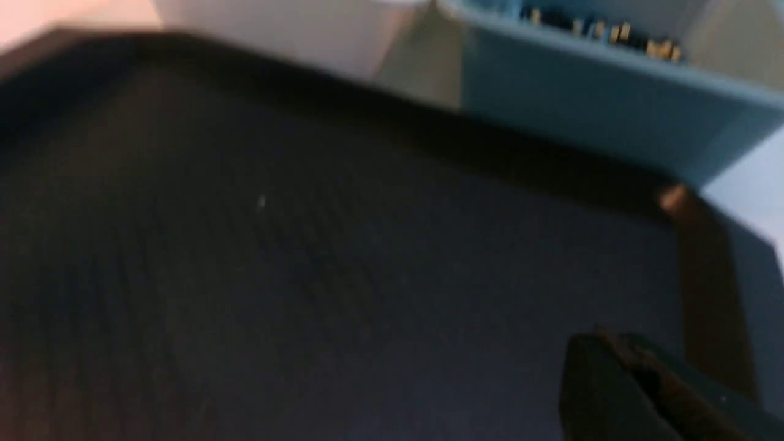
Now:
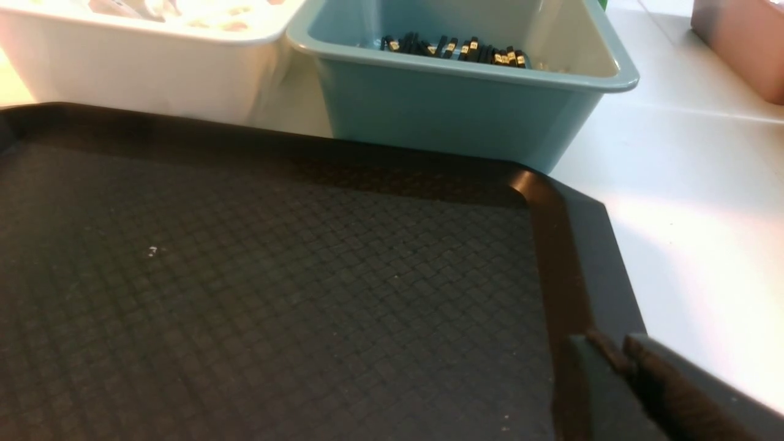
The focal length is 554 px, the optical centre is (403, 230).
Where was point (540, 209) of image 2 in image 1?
[690, 230]
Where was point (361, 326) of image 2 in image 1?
[471, 328]
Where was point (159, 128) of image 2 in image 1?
[282, 74]
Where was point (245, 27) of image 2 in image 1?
out of view
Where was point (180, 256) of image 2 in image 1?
[289, 213]
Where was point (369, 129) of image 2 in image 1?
[503, 107]
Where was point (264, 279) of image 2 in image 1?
[371, 255]
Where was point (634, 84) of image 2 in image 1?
out of view
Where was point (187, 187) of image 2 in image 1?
[303, 141]
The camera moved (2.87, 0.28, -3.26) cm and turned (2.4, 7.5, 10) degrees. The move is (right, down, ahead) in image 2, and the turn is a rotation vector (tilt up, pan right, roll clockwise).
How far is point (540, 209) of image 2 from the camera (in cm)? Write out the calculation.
Same point in image 1: (690, 230)
Lens distortion: small
With the camera's turn undone = (690, 230) rotated by (-2.4, -7.5, -10) degrees = (601, 212)
Shift in x = 601 - 540 = 61 px
Pixels from centre = 601 - 403 = 198 px
Depth = (focal length · move right - pixels from centre · move ahead) / shift = (554 · 2.87 - 198 · (-3.26)) / 61 = (1589.98 - (-645.48)) / 61 = 2235.46 / 61 = 36.6 cm
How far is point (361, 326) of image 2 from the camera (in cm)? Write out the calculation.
Same point in image 1: (471, 328)
Lens distortion: small
With the camera's turn undone = (471, 328) rotated by (-2.4, -7.5, -10) degrees = (417, 344)
Shift in x = 417 - 361 = 56 px
Pixels from centre = 417 - 403 = 14 px
Depth = (focal length · move right - pixels from centre · move ahead) / shift = (554 · 2.87 - 14 · (-3.26)) / 56 = (1589.98 - (-45.64)) / 56 = 1635.62 / 56 = 29.2 cm
